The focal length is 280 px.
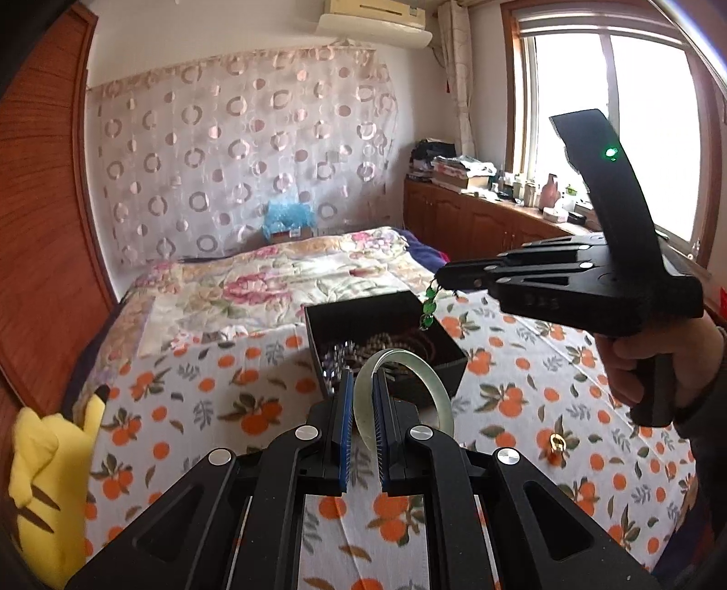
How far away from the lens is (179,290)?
1018 mm

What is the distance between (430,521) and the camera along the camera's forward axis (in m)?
0.05

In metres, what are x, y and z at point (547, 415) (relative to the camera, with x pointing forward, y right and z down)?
(0.228, 0.194, 0.123)

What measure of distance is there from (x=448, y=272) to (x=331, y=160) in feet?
6.52

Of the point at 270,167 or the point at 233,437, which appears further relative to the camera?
the point at 270,167

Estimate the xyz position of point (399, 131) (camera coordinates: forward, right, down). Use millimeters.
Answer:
(1962, 282, -1310)

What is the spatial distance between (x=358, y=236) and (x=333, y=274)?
41.9 cm

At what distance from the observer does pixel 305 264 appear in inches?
48.11

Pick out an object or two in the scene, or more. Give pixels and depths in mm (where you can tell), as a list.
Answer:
- orange-print cloth (204, 409): 236 mm
- pale green jade bangle (411, 363)
- small gold ring (554, 439)
- black jewelry box (451, 359)
- wooden cabinet (478, 217): 1569 mm
- yellow plush toy (49, 482)

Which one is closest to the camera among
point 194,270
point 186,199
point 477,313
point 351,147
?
point 477,313

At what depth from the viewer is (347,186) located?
79.57 inches

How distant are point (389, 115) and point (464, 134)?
0.60 meters

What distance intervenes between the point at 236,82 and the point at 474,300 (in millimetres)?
2009

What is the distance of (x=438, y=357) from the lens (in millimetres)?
278

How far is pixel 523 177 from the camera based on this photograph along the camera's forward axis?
1597mm

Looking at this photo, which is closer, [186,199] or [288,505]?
[288,505]

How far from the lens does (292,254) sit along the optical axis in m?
1.30

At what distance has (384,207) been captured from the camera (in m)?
2.20
